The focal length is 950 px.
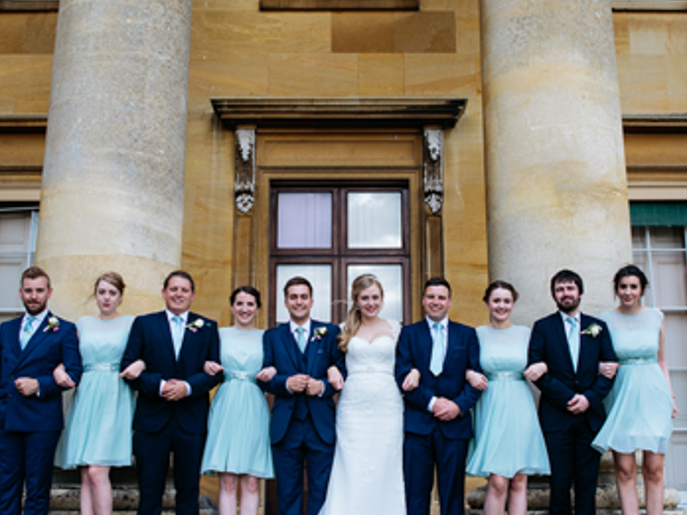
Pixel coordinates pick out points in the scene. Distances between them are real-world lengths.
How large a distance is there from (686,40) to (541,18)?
4.66 m

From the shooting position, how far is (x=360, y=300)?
6020mm

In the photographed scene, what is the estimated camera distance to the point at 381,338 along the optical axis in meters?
6.02

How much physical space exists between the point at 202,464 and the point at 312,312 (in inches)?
177

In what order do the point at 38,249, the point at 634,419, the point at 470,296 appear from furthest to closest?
the point at 470,296, the point at 38,249, the point at 634,419

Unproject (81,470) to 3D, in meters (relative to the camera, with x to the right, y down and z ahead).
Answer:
(-1.63, 1.32, 5.99)

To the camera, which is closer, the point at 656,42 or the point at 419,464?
the point at 419,464

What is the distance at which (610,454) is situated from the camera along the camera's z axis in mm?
6366

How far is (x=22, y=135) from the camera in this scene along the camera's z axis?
34.8 feet

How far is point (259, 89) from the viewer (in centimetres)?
1069

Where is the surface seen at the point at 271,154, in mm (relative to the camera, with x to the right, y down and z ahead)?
(-801, -1145, 10547)

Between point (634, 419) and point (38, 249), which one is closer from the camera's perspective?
point (634, 419)

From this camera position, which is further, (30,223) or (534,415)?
(30,223)

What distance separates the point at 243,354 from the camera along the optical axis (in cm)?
612

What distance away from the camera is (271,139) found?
416 inches

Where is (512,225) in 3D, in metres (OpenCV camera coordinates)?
(1.20, -0.23, 6.74)

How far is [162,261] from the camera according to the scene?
694 centimetres

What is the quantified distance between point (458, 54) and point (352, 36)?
1.24 m

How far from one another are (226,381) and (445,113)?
5189 millimetres

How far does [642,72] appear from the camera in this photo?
35.2 feet

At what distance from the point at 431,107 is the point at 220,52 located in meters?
2.51

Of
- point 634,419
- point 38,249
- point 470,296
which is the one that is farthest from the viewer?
point 470,296

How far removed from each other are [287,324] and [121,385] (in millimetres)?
1116
